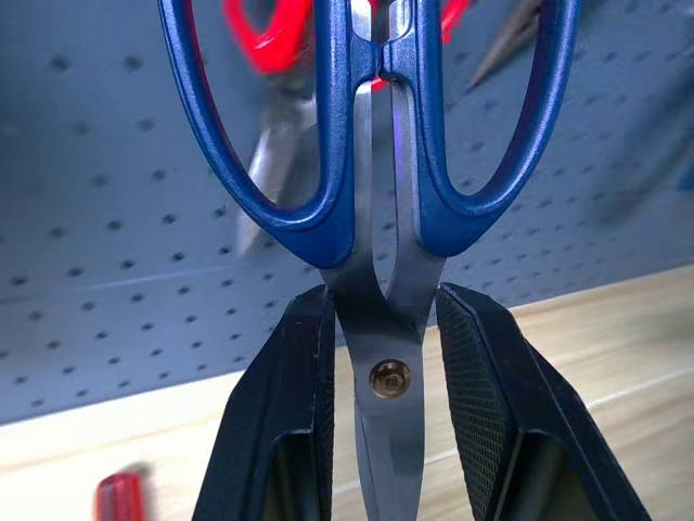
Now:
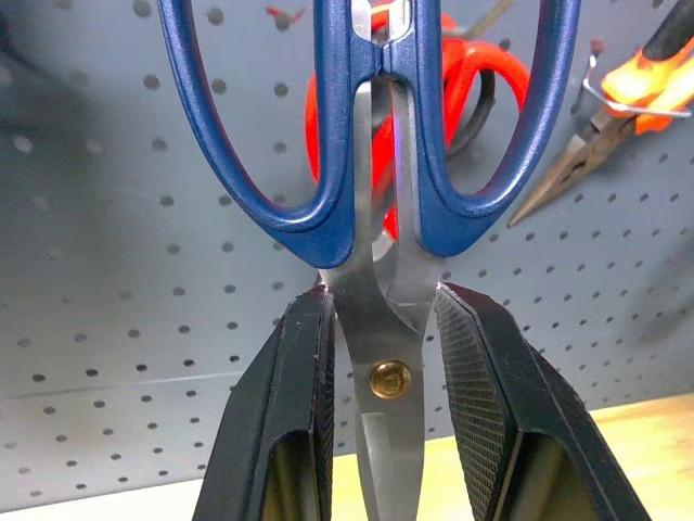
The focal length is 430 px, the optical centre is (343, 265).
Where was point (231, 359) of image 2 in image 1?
[174, 258]
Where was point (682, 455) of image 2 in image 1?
[636, 330]
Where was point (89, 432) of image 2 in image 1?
[32, 346]
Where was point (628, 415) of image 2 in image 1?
[588, 299]
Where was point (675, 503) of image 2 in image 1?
[626, 371]
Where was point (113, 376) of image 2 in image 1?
[45, 283]
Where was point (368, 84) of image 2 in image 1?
moved
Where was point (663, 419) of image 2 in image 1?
[620, 301]
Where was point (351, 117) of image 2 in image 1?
moved
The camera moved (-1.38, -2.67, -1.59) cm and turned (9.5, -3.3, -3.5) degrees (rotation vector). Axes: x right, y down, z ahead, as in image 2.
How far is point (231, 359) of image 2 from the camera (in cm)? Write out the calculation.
In image 1: (174, 258)
Lens distortion: small
Corrected for the turn = (174, 258) rotated by (-9.5, 3.3, 3.5) degrees = (199, 320)
Disparity in y = 320 - 359 = -39 px
Pixels from centre = 320 - 265 = 55 px
Depth = (focal length * move down - pixels from centre * move ahead) / disparity = (430 * (-2.67) - 55 * (-1.59)) / (-39) = (-1148.1 - (-87.45)) / (-39) = -1060.65 / (-39) = 27.2 cm
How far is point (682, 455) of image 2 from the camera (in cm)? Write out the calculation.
In image 1: (636, 330)
Lens distortion: too large to triangulate
Depth by eye ~ 34.2 cm
